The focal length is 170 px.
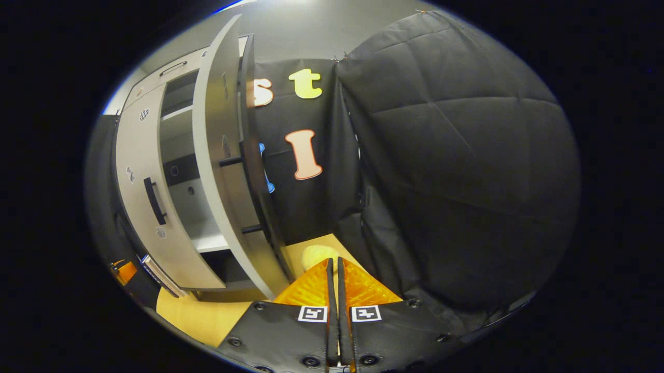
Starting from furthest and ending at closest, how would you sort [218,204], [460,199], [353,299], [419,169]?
1. [419,169]
2. [460,199]
3. [218,204]
4. [353,299]

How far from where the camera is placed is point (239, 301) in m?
0.50

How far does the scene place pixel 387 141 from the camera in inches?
27.43

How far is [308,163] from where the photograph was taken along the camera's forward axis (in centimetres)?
93.3

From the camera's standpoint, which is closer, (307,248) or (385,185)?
(307,248)

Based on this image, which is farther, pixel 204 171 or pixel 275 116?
pixel 275 116

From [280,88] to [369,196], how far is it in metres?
0.93

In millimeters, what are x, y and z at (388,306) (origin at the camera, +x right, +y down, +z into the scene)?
(27, 64, 59)

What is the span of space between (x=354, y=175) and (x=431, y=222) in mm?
569

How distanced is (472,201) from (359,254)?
3.046 ft

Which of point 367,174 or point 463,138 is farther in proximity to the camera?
point 367,174

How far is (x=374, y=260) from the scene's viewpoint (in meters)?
1.08

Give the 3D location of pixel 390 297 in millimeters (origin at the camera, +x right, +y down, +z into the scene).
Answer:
(33, 70, 73)

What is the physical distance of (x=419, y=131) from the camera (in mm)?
507

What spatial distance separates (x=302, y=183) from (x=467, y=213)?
82.6 cm

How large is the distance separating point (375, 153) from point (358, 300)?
83.4 centimetres

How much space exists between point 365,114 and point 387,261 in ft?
3.42

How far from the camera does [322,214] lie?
105.0 cm

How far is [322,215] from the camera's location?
105.2 centimetres

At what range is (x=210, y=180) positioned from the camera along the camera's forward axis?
0.434 feet

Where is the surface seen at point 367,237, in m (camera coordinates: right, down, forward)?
(0.233, 0.369, 1.094)

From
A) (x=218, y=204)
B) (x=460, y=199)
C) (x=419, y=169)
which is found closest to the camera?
(x=218, y=204)

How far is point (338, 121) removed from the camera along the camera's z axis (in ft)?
3.09
